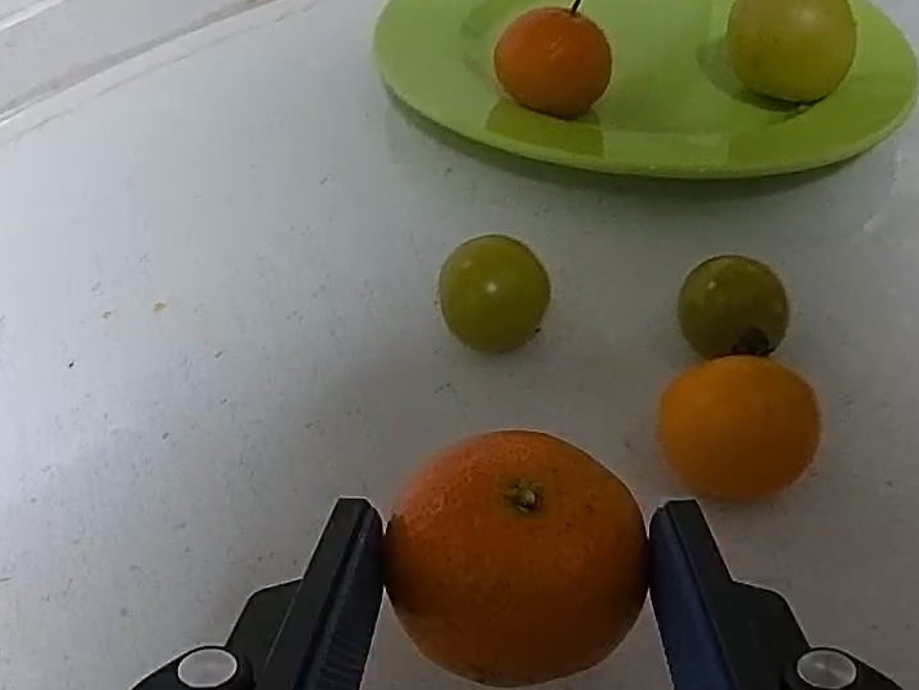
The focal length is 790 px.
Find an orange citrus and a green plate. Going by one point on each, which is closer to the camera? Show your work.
Orange citrus: at (735, 423), depth ≈ 15.7 cm
Green plate: at (678, 114), depth ≈ 27.7 cm
Comparison: 15.7 < 27.7
Closer to the camera: orange citrus
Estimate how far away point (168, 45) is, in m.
0.355
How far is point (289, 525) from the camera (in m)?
0.171
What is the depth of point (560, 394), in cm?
19.6
